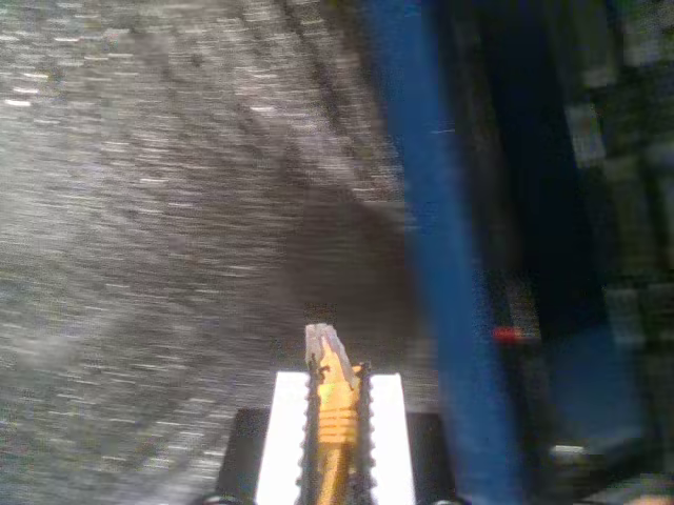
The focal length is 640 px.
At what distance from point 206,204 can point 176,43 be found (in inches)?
3.79

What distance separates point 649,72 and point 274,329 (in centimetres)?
25.8

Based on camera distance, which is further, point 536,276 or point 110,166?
point 536,276

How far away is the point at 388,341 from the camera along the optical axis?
41.6cm

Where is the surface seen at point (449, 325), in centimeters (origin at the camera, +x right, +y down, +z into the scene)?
(7.1, 5.1, 43.7)

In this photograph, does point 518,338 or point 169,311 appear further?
point 518,338

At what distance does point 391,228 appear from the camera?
1.411ft

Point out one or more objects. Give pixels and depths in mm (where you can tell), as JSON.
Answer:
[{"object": "cable", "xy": [335, 422]}, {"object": "small red light", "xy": [508, 335], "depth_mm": 455}]

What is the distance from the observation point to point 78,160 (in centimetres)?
35.0

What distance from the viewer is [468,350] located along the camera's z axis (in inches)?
17.29

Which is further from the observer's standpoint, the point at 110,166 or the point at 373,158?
the point at 373,158

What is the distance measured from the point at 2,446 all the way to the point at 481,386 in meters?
0.288

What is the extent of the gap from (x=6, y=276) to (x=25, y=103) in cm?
9.2

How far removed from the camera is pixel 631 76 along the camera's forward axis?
368mm

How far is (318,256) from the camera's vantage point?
0.405 m

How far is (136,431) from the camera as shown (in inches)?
13.49

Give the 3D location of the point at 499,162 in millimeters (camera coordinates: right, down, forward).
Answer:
(114, -65, 474)

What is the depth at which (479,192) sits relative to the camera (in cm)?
46.3
